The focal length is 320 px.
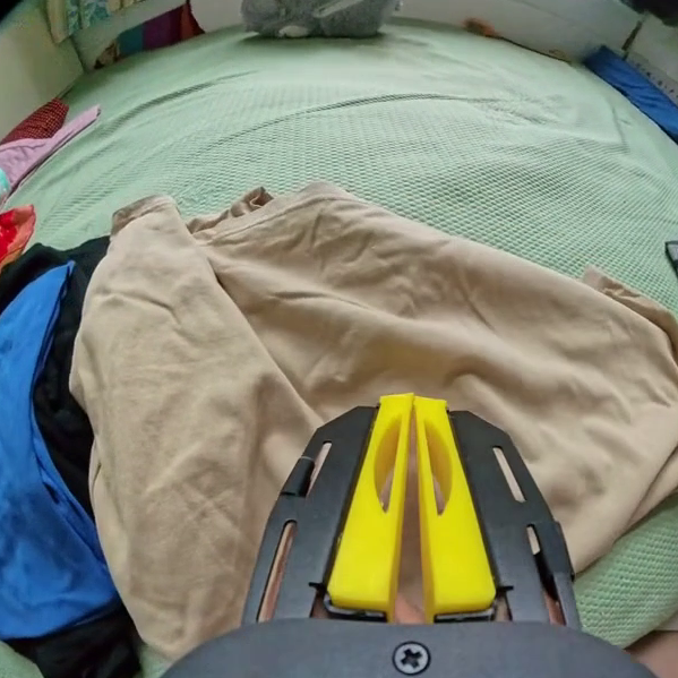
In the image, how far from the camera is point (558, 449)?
18.9 centimetres

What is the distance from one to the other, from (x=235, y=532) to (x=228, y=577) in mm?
33

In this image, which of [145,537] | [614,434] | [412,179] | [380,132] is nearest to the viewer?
[145,537]

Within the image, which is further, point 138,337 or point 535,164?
point 535,164

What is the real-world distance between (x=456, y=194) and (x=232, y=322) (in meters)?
0.240

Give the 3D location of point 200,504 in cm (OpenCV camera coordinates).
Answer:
(-9.3, 9.6, 17.7)

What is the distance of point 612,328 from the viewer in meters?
0.223

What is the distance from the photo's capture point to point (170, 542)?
16.5cm

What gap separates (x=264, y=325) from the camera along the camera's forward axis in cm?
22.3

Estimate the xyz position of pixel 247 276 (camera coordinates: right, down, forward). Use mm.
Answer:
(-70, -49, 246)

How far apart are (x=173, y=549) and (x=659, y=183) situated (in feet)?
2.793

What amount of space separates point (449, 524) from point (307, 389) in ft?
0.479

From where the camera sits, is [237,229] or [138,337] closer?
[138,337]

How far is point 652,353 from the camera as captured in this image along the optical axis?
20.6 centimetres

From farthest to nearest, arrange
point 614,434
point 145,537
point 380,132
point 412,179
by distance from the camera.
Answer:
point 380,132 → point 412,179 → point 614,434 → point 145,537

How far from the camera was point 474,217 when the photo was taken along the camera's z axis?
0.286m

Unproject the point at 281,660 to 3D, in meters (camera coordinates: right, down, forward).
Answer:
(-0.014, 0.053, 0.037)

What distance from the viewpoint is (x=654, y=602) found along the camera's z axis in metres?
0.113

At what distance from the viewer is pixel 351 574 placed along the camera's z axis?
0.188 ft

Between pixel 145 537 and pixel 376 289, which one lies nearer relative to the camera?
pixel 145 537

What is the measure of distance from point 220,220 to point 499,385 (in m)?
0.271

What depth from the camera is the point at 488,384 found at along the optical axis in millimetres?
207

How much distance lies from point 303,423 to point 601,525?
0.238 meters
